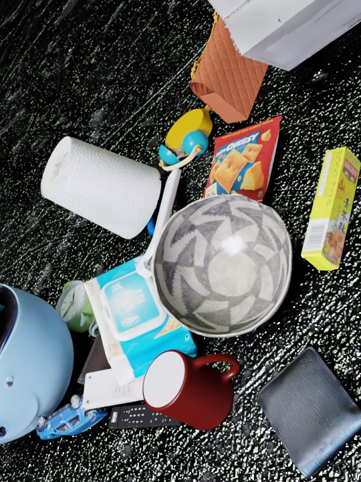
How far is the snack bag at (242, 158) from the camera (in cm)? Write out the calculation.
Edges: (278, 115), (260, 201)
True span across the view ≈ 12.8 cm
Span in the image = √((278 - 260)² + (201 - 115)²) = 88 px
Focal length ≈ 610 px
Depth = focal length · true span / span in the image = 610 · 12.8 / 88 = 88.7 cm
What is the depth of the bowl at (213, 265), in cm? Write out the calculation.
Edges: (222, 195), (222, 338)
True span across the view ≈ 17.9 cm
Span in the image = 338 - 195 = 143 px
Depth = focal length · true span / span in the image = 610 · 17.9 / 143 = 76.4 cm
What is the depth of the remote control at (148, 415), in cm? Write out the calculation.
Edges: (108, 426), (181, 423)
True span across the view ≈ 9.7 cm
Span in the image = √((181 - 108)² + (426 - 423)²) = 73 px
Depth = focal length · true span / span in the image = 610 · 9.7 / 73 = 81.1 cm
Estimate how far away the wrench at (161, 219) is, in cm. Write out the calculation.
Edges: (175, 168), (142, 276)
True span across the view ≈ 17.1 cm
Span in the image = √((175 - 142)² + (276 - 168)²) = 113 px
Depth = focal length · true span / span in the image = 610 · 17.1 / 113 = 92.3 cm
